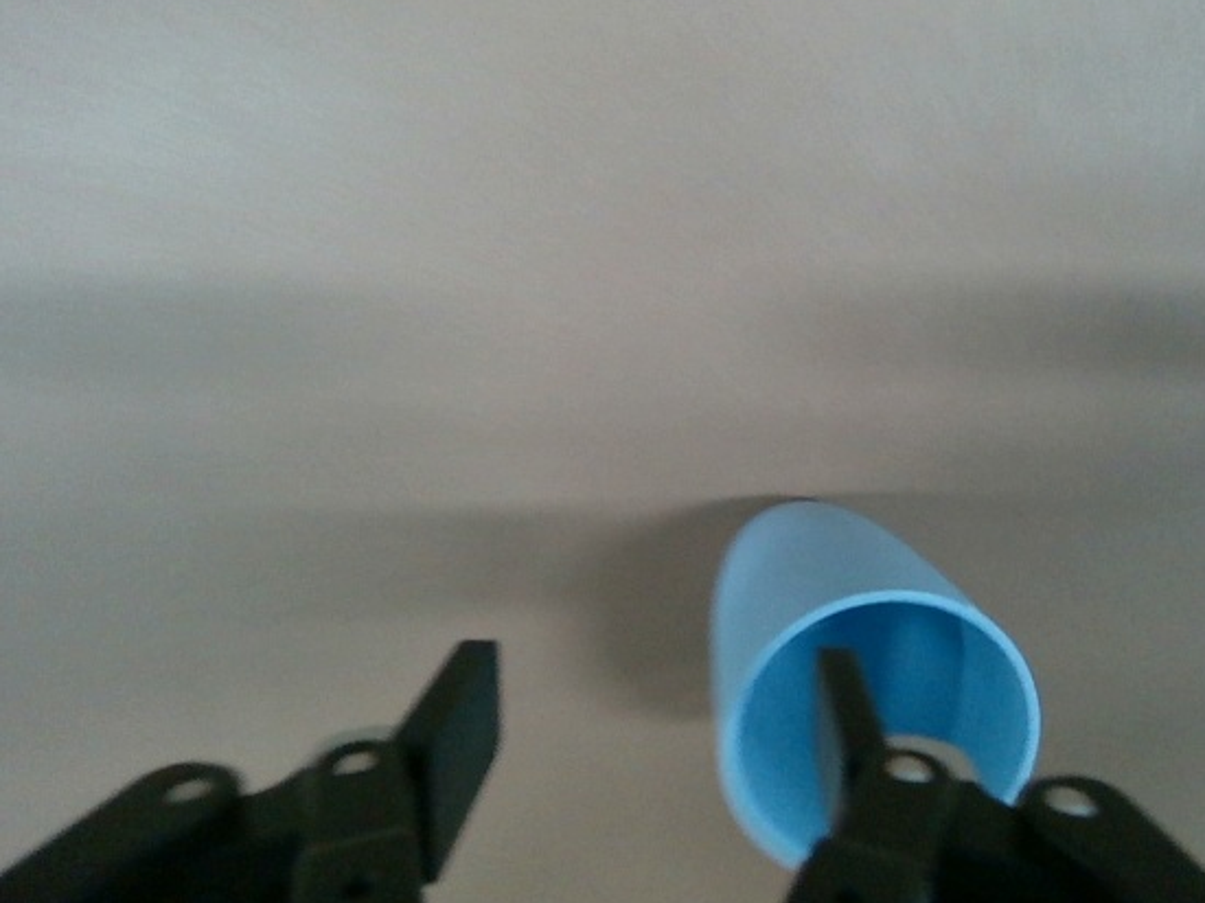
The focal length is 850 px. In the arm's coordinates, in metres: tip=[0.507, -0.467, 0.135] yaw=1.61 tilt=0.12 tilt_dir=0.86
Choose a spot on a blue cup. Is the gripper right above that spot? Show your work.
Blue cup: pixel (816, 577)
Where the gripper would land: (643, 511)
Error right in the picture: about 0.043 m
Error up in the picture: about 0.005 m, after correcting for the viewing angle (in raw pixels, the point is below the landing spot)
Picture right, in the arm's axes = (cos(yaw), sin(yaw)) = (cos(1.61), sin(1.61)) = (-0.039, 0.999)
Picture up, in the arm's axes = (-sin(yaw), cos(yaw)) = (-0.999, -0.039)
Move = error right * picture right + error up * picture up = 0.043 * (-0.039, 0.999) + 0.005 * (-0.999, -0.039) = (-0.007, 0.043) m
Target = tip + move = (0.507, -0.467) + (-0.007, 0.043) = (0.500, -0.424) m
Length of the move = sqrt((-0.007)^2 + 0.043^2) = 0.044 m
Lined up (within 0.02 m)? 0.044 >= 0.02, so no
